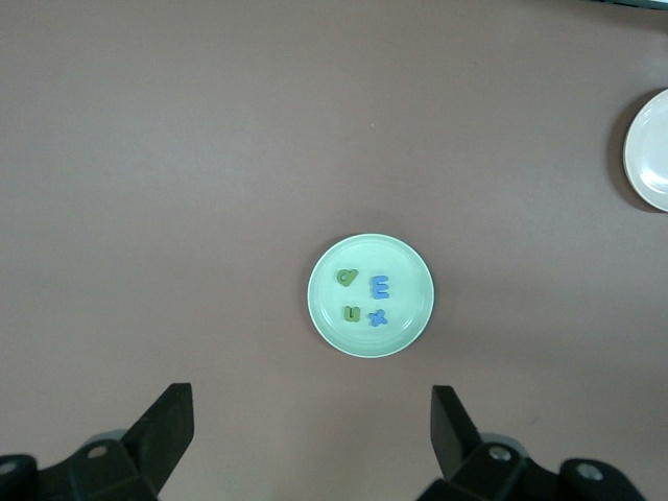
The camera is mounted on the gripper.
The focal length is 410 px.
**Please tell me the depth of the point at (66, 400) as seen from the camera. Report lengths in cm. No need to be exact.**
68 centimetres

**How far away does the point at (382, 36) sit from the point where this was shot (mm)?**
626 millimetres

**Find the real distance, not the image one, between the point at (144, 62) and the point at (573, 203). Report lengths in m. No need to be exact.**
0.72 metres

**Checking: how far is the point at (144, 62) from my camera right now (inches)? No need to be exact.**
25 inches

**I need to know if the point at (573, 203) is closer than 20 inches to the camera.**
Nope

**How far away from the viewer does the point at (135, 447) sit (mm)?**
114 millimetres

